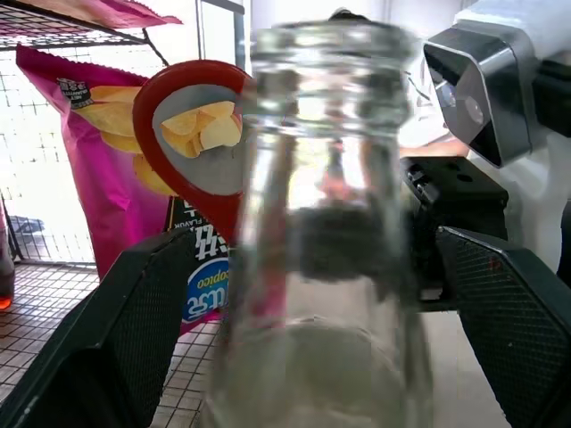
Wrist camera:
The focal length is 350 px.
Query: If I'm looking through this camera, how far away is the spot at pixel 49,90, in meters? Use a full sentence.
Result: The range from the camera to the spot at pixel 49,90 is 0.189 m.
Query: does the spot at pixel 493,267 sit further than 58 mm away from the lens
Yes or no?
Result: Yes.
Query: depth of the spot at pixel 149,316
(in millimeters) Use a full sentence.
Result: The camera sees the spot at pixel 149,316 at a depth of 68 mm.
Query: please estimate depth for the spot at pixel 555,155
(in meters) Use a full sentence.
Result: The distance from the camera to the spot at pixel 555,155 is 0.109 m.
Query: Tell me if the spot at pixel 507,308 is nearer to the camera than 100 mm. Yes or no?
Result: Yes.
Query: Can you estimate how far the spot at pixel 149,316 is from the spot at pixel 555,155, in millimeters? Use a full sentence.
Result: A string stretched from the spot at pixel 555,155 to the spot at pixel 149,316 would measure 125 mm.
